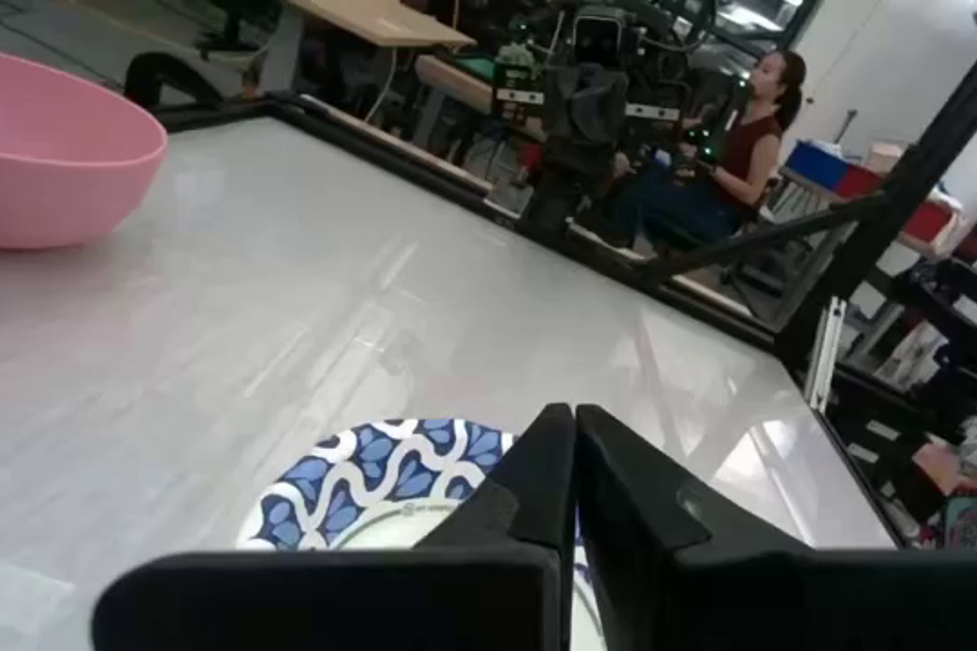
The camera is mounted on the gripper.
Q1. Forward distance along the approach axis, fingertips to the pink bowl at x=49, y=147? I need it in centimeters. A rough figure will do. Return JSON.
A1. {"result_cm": 30}

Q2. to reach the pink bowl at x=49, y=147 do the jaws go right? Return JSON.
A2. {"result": false}

